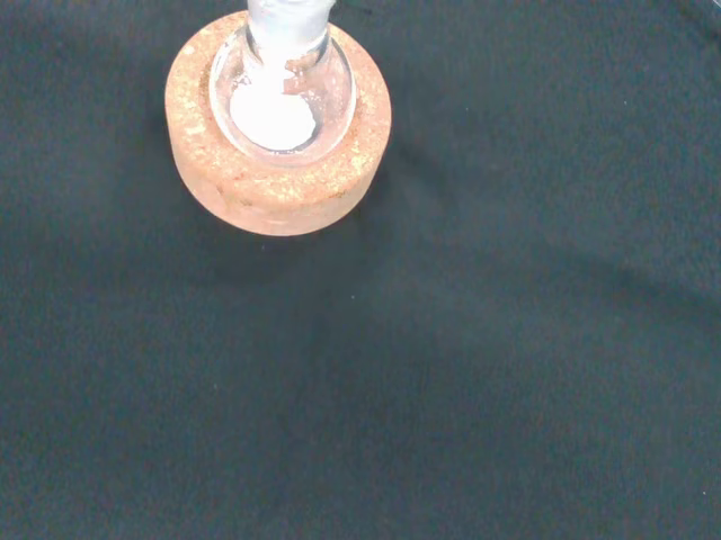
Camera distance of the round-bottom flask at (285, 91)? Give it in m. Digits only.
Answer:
0.225
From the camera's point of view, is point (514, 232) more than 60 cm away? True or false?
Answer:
False
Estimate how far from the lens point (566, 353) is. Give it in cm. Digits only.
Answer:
26.4
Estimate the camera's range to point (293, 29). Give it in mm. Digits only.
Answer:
193
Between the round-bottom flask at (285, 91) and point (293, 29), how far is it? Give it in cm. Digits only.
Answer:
3.3
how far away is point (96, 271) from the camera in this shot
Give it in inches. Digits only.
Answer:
9.4
